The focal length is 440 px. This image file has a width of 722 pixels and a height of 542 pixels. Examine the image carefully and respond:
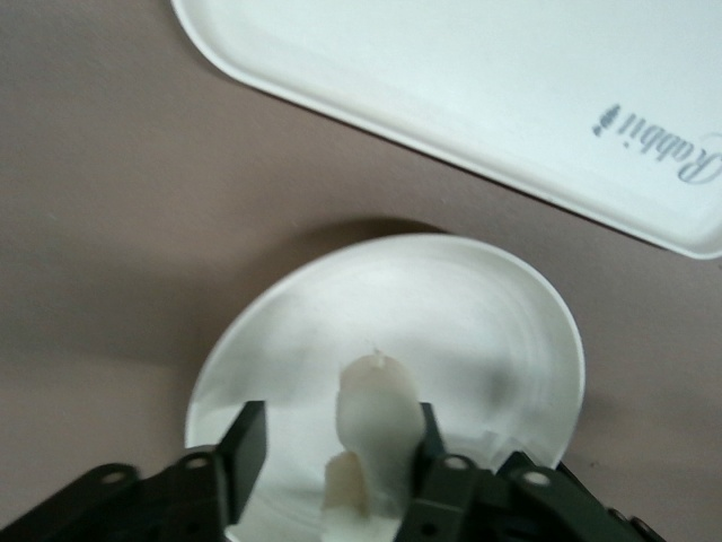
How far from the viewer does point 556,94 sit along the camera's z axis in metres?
0.19

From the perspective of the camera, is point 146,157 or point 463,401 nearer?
point 146,157

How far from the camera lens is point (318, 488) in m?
0.23

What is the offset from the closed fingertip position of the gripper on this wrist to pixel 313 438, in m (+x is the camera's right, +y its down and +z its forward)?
(-0.016, 0.021, 0.059)

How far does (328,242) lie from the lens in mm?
197

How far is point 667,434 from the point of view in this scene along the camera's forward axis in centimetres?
29.7

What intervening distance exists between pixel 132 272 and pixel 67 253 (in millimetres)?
25

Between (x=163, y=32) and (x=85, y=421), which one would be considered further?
(x=85, y=421)

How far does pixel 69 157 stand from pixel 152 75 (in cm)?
4.4

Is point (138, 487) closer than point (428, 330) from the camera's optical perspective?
Yes

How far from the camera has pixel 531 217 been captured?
0.22 meters

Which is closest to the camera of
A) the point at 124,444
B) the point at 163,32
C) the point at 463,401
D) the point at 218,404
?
the point at 163,32

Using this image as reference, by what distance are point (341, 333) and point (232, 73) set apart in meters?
0.12

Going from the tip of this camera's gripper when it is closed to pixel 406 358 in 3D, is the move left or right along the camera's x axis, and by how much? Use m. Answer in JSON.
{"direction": "right", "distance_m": 0.032}

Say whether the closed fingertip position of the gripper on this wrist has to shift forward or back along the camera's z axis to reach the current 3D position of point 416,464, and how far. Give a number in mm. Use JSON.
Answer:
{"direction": "back", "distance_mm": 33}

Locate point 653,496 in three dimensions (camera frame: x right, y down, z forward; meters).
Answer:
(0.212, 0.162, 0.318)

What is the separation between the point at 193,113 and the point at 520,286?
15.9 centimetres

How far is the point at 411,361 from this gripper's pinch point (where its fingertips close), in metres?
0.07

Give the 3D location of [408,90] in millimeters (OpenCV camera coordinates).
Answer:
(18, -75, 177)

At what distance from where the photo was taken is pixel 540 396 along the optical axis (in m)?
0.23

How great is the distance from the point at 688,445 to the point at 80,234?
1.288ft

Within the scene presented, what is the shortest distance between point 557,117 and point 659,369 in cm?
18.2

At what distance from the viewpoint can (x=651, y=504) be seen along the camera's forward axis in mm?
320

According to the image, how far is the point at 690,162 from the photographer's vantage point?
0.22 m

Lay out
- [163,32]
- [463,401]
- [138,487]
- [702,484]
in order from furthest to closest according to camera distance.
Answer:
[702,484] → [463,401] → [163,32] → [138,487]

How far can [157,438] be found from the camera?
8.32 inches

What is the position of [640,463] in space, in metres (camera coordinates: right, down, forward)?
(0.192, 0.131, 0.302)
